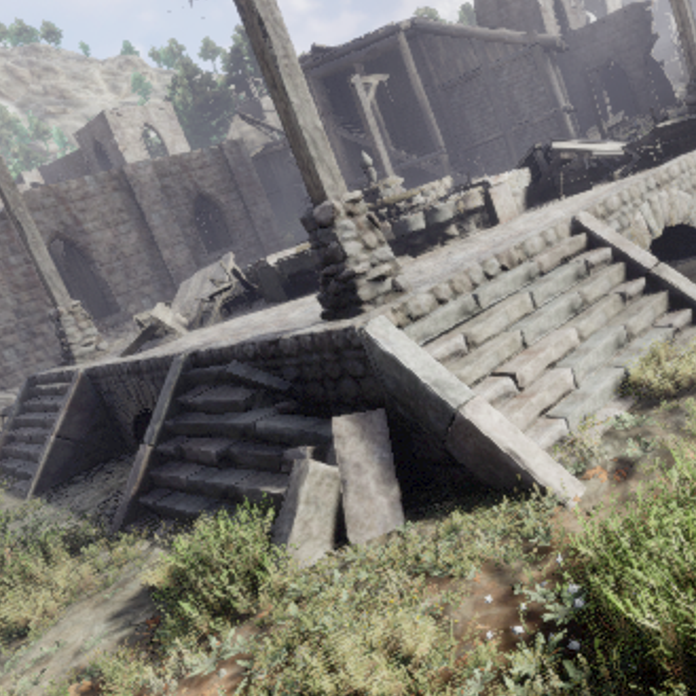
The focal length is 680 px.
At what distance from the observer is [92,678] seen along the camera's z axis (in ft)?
17.8

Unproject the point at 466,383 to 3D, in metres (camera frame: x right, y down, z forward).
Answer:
(1.10, 0.32, 6.06)

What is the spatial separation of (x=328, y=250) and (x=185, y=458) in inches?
124

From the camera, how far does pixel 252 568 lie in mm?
5682

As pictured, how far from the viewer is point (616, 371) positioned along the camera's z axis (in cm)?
642

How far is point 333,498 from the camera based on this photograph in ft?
19.5

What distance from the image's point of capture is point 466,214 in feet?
37.9

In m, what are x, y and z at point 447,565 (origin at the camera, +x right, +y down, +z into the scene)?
(0.74, 1.55, 4.82)

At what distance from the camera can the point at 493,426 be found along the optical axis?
555cm

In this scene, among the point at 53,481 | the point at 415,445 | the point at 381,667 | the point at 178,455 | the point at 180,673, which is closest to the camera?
the point at 381,667

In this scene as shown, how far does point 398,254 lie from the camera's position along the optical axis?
1147 cm

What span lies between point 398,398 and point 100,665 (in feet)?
10.0

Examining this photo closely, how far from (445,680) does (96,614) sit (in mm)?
3992

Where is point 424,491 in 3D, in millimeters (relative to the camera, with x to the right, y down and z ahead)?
(736, 1316, 6238)

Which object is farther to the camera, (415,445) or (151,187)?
(151,187)

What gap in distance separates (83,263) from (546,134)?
68.9 feet

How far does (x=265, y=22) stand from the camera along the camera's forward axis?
22.5 feet

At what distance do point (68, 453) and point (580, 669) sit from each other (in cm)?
1083

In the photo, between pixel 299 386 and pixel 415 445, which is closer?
pixel 415 445

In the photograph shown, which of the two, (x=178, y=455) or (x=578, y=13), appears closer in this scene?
(x=178, y=455)

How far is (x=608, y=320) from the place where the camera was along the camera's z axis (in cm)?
717

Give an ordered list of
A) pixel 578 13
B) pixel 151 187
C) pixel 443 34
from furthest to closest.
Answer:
pixel 578 13
pixel 151 187
pixel 443 34

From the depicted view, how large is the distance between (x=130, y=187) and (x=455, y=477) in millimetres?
29309
